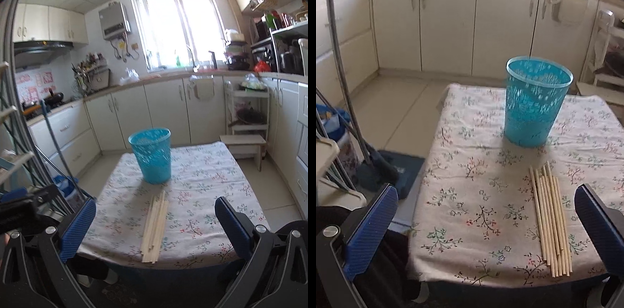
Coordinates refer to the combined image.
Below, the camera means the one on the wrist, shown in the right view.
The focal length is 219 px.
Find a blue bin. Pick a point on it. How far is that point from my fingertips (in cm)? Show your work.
Where the fingertips would meet: at (484, 181), depth ≈ 13.1 cm
Blue bin: at (535, 103), depth ≈ 39.1 cm
Ahead = object depth - fingertip depth = 39.1 - 13.1 = 26.0 cm
Right of the fingertips ≈ 9.4 cm
Down from the fingertips ≈ -7.3 cm
Total distance = √(ahead² + right² + down²) = √(26.0² + 9.4² + (-7.3)²) = 28.6 cm
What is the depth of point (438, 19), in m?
1.282
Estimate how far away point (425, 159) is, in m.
0.979
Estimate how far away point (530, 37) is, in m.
1.284
